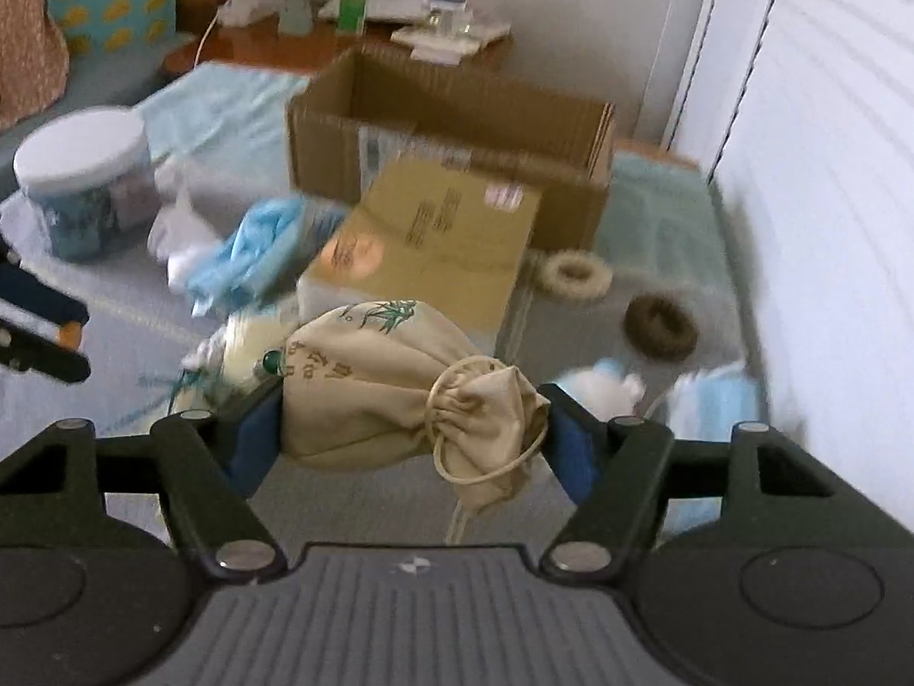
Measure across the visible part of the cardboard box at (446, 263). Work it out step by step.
True span ≈ 9.2 cm
Edges: (338, 232), (515, 283)
Apparent span = √((515 - 338)² + (283 - 232)²) = 184 px
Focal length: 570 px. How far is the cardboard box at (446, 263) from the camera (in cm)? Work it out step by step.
Depth = focal length · true span / apparent span = 570 · 9.2 / 184 = 28.5 cm
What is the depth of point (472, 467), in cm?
11.0
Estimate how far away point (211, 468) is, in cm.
7.6
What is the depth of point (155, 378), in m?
0.277
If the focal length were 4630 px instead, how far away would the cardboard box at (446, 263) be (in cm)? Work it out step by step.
Depth = focal length · true span / apparent span = 4630 · 9.2 / 184 = 231.5 cm
